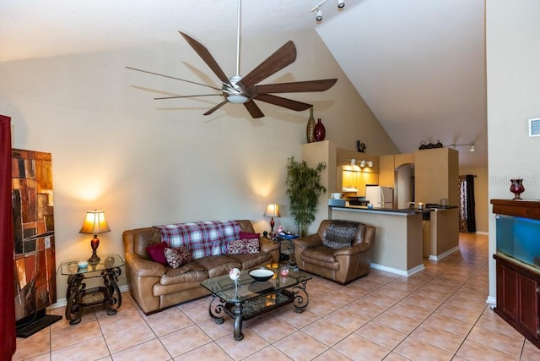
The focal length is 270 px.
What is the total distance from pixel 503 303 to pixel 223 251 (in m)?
3.58

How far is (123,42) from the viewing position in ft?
11.6

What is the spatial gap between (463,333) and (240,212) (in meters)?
3.57

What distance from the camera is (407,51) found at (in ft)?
18.7

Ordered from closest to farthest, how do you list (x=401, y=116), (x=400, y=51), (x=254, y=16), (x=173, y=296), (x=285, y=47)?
(x=285, y=47)
(x=173, y=296)
(x=254, y=16)
(x=400, y=51)
(x=401, y=116)

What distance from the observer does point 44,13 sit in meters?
2.41

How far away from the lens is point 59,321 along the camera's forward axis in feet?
9.52

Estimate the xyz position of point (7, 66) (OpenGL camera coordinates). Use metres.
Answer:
(-2.82, 1.22, -2.85)

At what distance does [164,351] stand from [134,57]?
12.2 ft

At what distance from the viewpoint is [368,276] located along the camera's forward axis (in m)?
4.36

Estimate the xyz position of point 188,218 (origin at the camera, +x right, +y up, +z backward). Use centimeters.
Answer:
(-133, -62, -435)

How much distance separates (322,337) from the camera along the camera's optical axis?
8.48 ft

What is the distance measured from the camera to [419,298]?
3527 millimetres

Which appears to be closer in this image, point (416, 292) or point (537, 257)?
point (537, 257)

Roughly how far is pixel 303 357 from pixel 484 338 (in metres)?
1.82

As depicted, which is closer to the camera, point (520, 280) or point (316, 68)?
point (520, 280)

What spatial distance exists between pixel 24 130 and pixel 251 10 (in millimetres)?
3295

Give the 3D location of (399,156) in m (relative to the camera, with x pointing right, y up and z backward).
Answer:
(3.49, 0.64, -7.16)

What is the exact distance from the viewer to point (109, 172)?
12.0ft

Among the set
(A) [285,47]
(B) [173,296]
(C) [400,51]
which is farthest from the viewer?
(C) [400,51]

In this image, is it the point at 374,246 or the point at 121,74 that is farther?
the point at 374,246

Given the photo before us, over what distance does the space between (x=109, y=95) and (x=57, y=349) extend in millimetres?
2957

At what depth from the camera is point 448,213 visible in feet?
19.3
